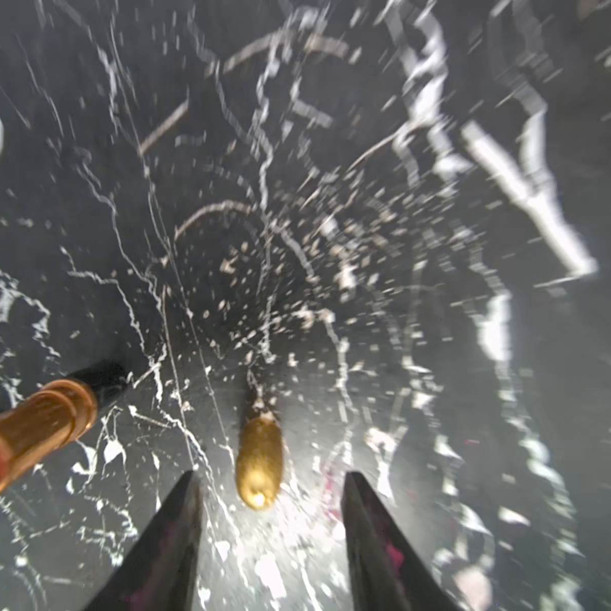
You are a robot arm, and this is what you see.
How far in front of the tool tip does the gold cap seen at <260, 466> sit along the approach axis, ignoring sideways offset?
The gold cap seen at <260, 466>: 0.018m.
